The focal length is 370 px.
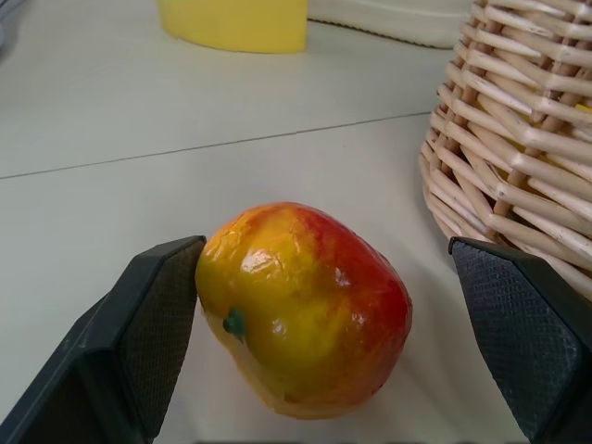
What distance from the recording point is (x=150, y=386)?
68 mm

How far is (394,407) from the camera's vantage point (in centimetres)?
10.1

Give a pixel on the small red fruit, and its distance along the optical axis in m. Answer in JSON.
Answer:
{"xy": [301, 310], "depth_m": 0.075}

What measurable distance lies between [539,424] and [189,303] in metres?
0.08

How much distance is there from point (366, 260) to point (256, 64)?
0.24 metres

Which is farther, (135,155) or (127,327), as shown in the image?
(135,155)

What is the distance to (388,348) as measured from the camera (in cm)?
8.2

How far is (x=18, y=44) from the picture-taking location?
0.28m

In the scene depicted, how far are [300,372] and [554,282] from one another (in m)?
0.05

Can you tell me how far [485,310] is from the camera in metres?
0.09

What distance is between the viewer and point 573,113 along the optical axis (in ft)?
0.29

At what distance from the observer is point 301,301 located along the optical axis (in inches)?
2.99

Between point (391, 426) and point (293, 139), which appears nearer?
point (391, 426)

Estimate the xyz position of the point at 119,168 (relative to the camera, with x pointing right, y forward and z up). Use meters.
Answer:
(-0.085, 0.176, 0.026)

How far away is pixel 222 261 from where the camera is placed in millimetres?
85

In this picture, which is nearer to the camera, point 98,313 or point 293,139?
point 98,313

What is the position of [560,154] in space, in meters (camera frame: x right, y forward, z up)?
(0.067, 0.092, 0.017)
